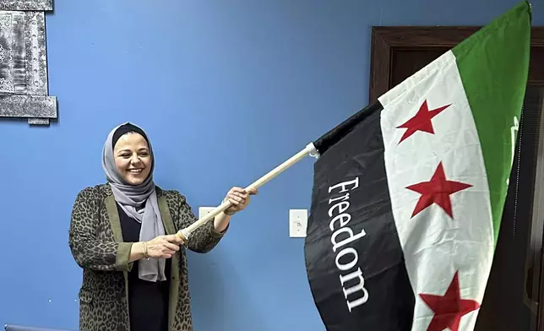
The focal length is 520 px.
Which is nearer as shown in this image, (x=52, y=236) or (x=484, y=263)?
(x=484, y=263)

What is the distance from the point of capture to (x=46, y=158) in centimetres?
197

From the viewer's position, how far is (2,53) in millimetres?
1895

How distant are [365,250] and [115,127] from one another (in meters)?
1.21

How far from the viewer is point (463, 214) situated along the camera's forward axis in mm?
1019

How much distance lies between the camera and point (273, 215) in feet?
6.44

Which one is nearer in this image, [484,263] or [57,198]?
[484,263]

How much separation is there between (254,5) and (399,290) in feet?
3.94

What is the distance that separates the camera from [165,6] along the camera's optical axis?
1.87m

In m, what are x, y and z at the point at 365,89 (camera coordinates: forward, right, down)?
(1.87, 0.33, -0.27)

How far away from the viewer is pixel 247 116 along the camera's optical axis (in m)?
1.90

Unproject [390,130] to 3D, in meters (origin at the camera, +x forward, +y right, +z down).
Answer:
(1.15, 0.26, -0.08)

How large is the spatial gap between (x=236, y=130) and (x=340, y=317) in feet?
3.29

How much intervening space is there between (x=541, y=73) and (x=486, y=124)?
96 cm

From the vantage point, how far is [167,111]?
1916 millimetres

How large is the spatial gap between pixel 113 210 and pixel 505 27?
122cm

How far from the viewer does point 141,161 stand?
5.40 ft

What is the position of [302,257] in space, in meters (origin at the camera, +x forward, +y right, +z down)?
(1.99, 0.12, 0.35)

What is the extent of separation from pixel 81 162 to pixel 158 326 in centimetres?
70

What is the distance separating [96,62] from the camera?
190 centimetres
